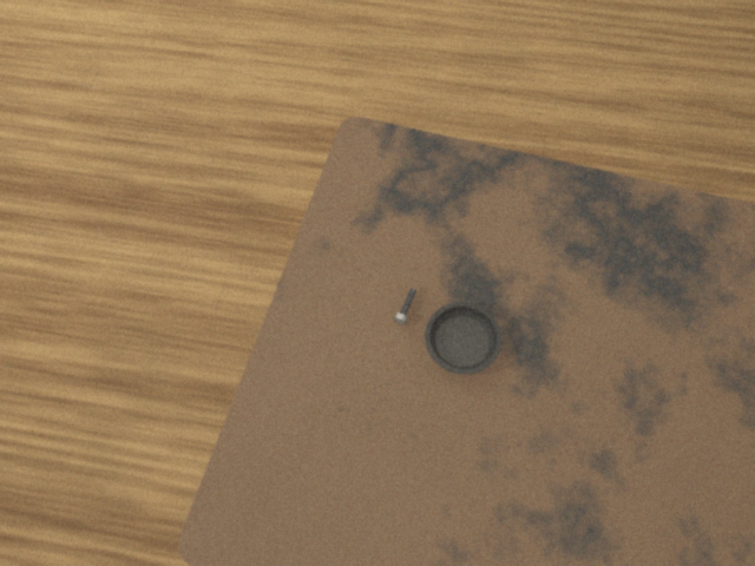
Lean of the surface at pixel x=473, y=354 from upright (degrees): 90°
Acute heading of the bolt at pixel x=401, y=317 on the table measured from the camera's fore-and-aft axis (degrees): 25°
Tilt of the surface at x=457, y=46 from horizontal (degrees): 0°
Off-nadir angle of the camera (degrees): 26°
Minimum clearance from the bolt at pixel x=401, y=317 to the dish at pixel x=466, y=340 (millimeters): 15 mm
